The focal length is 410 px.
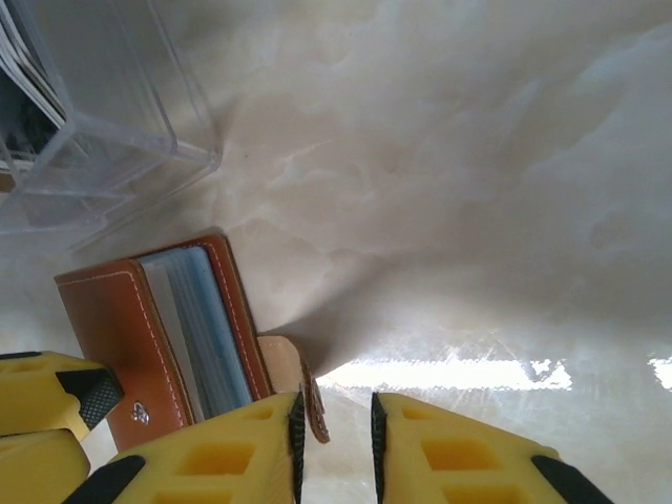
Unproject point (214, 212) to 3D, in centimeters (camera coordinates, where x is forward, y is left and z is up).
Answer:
(14.4, 4.2, 1.5)

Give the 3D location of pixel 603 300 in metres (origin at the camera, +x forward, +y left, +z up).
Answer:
(0.103, -0.067, -0.011)

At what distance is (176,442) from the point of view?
0.224ft

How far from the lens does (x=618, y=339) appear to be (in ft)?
0.34

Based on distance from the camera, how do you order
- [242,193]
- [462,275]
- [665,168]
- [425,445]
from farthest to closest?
[242,193] > [462,275] > [665,168] > [425,445]

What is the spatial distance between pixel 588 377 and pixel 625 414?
0.01 metres

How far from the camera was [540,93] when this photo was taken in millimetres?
98

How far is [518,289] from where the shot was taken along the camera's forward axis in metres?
0.11

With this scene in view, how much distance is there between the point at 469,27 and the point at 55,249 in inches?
7.40

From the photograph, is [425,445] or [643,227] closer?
[425,445]

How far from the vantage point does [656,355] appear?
102 mm

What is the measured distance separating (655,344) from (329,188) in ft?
0.31

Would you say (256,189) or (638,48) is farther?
(256,189)

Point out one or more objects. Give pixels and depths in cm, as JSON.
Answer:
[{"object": "card holder", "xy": [116, 326], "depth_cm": 13.8}]

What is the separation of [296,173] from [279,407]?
73 millimetres

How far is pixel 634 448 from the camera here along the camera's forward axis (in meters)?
0.11

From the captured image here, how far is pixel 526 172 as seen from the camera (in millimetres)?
103

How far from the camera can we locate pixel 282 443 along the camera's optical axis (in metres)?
0.07
